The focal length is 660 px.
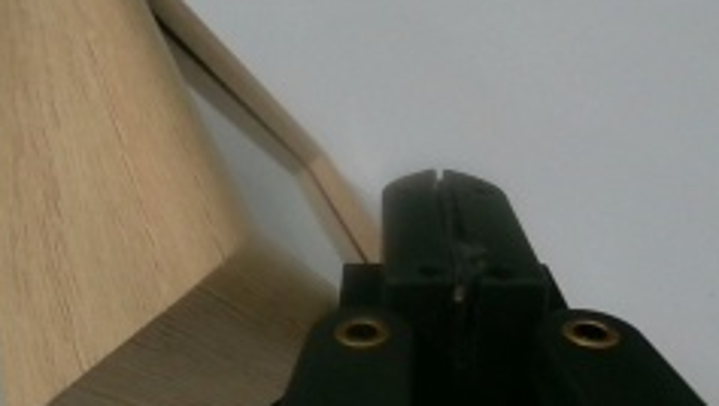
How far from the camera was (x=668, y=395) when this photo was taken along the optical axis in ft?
0.20

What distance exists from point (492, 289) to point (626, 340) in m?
0.01

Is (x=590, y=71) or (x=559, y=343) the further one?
(x=590, y=71)

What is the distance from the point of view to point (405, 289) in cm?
7.7

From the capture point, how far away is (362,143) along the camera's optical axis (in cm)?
25.2

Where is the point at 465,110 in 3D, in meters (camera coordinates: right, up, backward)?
(0.042, 0.036, -0.258)

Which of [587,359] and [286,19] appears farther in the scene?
[286,19]

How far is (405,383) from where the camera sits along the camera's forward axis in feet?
0.21

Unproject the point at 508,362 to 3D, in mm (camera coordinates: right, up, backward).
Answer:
(18, -19, -78)

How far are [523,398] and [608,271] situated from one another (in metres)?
0.14

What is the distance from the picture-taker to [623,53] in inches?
10.69

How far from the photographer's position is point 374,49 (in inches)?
11.42

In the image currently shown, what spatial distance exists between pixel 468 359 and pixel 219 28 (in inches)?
10.57

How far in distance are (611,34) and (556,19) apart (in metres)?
0.03

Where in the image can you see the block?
(95, 213)

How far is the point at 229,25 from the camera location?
315mm

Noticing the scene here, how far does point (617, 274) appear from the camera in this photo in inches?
7.96

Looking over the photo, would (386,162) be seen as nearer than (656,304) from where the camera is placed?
No
